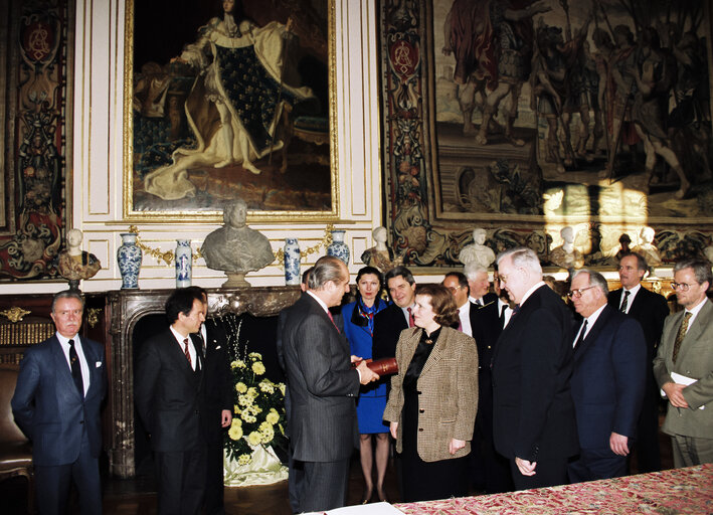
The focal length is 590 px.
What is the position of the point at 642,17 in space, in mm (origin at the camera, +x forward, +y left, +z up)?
(9078, -4366, 3666)

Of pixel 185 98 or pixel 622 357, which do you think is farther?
pixel 185 98

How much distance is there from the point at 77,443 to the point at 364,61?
19.8ft

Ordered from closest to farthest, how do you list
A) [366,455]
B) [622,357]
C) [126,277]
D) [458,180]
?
1. [622,357]
2. [366,455]
3. [126,277]
4. [458,180]

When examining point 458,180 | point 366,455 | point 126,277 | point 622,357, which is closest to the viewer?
point 622,357

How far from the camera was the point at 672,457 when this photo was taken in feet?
20.1

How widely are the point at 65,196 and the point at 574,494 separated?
21.3 ft

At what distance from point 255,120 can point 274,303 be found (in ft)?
8.30

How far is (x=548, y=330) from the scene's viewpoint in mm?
3049

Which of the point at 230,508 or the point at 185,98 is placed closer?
the point at 230,508

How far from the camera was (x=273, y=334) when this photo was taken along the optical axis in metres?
7.42

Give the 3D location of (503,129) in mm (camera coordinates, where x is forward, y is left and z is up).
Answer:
(8453, -2090, 1825)

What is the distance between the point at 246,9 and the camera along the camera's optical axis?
766cm

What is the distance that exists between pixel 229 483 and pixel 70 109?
4711 millimetres

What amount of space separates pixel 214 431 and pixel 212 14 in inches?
214

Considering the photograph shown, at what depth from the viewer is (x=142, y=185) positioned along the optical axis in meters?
7.19

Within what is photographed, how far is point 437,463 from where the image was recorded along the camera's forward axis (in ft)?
11.5

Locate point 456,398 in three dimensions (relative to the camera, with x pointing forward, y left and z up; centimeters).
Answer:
(352, -59, -84)

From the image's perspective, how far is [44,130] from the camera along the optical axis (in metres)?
7.00

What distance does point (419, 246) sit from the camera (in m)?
7.97

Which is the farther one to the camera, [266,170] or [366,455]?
[266,170]

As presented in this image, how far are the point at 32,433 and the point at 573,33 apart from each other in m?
8.52

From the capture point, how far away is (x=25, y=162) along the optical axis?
695 cm
